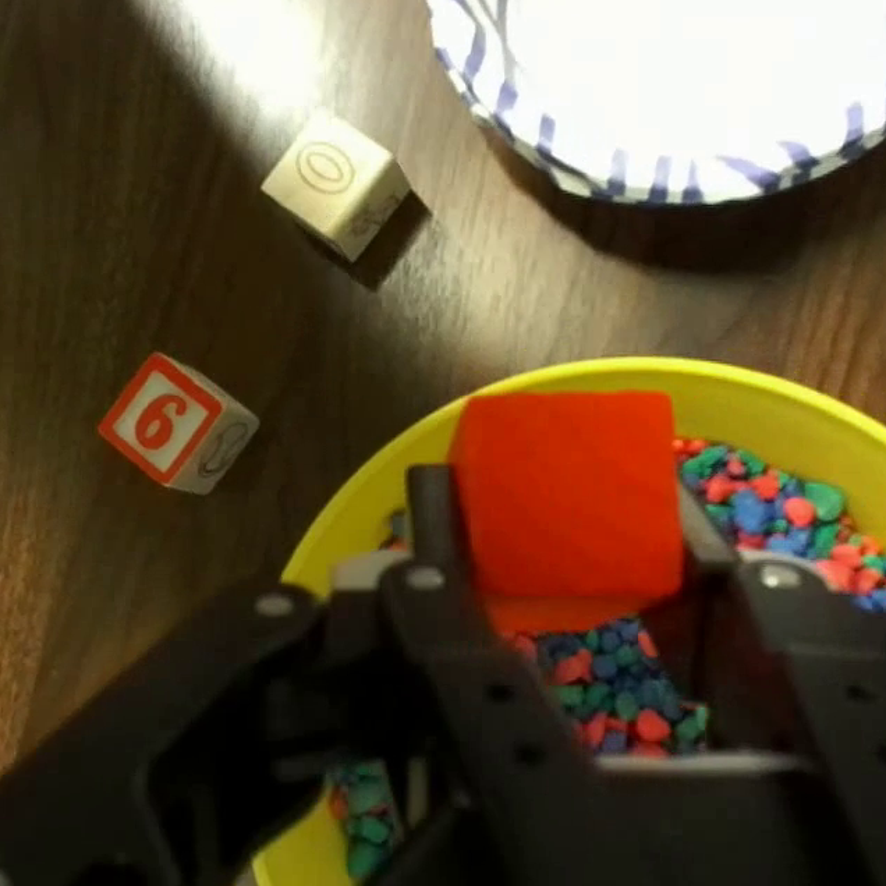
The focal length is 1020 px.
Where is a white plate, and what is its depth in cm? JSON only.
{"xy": [691, 61], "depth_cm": 29.8}
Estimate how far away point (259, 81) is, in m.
0.342
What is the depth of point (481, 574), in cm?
14.8
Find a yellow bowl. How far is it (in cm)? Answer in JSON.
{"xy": [747, 410], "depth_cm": 22.8}
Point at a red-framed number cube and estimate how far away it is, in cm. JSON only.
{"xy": [177, 424], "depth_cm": 30.0}
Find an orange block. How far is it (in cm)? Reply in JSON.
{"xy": [562, 459], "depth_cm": 15.1}
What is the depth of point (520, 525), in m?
0.149
